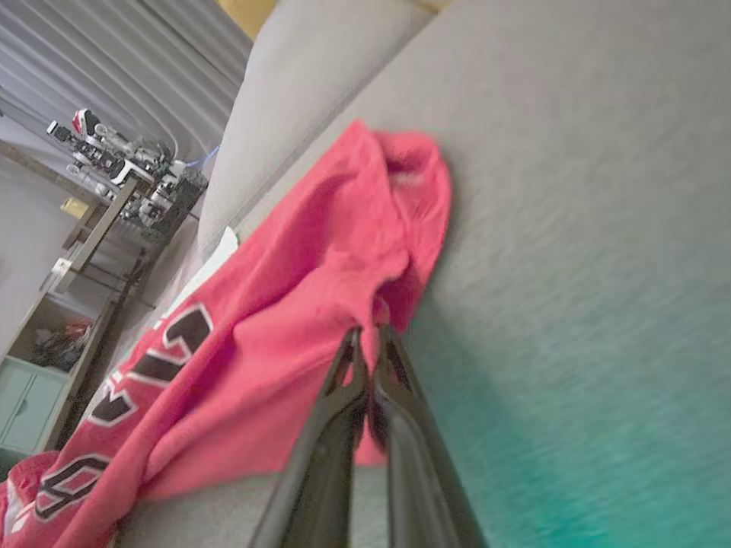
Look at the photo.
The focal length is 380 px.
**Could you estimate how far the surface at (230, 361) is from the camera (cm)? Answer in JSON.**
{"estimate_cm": 16.9}

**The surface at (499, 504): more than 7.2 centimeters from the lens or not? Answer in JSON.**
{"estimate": true}

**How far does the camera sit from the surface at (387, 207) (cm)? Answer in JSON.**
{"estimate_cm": 16.2}

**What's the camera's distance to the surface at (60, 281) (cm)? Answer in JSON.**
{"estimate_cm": 189.0}

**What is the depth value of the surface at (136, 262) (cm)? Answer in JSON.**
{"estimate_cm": 284.6}

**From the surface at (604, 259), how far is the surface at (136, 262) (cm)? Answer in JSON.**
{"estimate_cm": 327.1}

